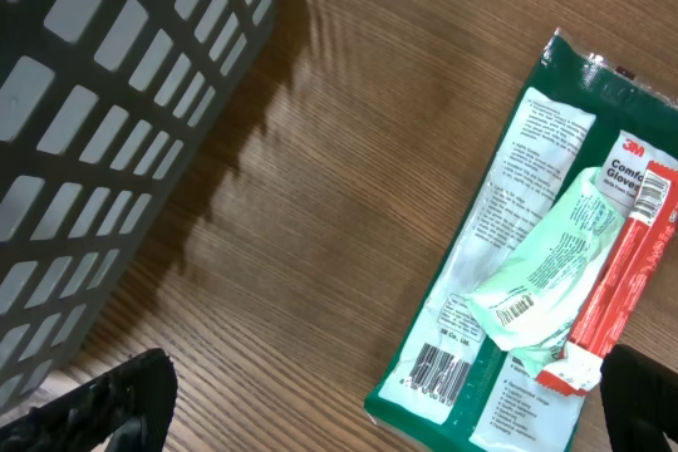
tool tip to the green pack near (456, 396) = 7.7 inches
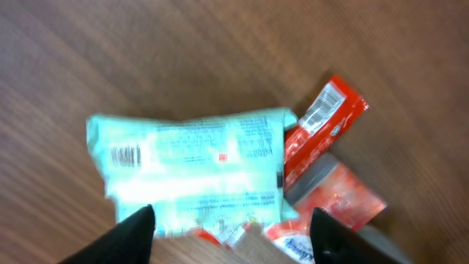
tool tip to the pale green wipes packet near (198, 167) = 1.8 inches
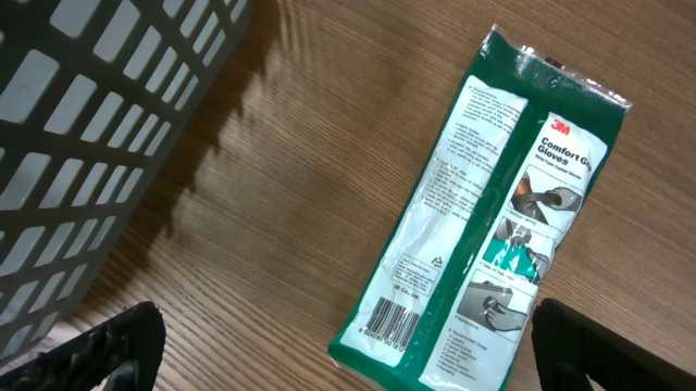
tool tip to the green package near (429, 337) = 7.9 inches
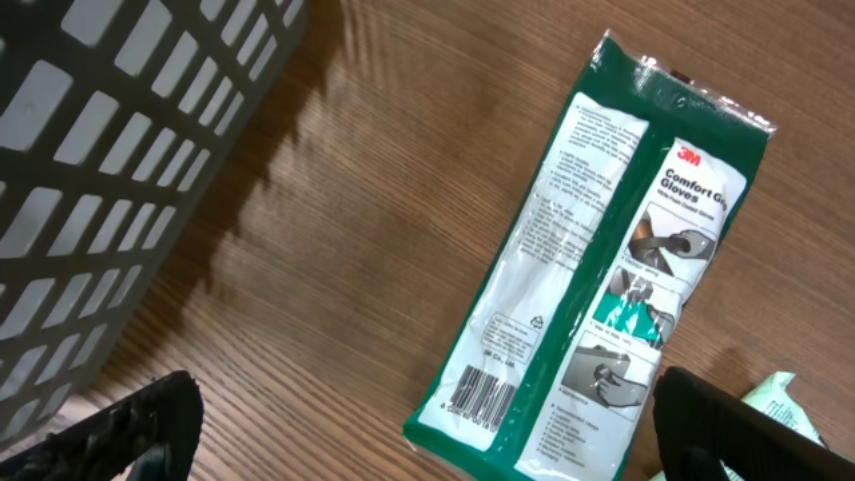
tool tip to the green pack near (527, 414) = 7.9 inches
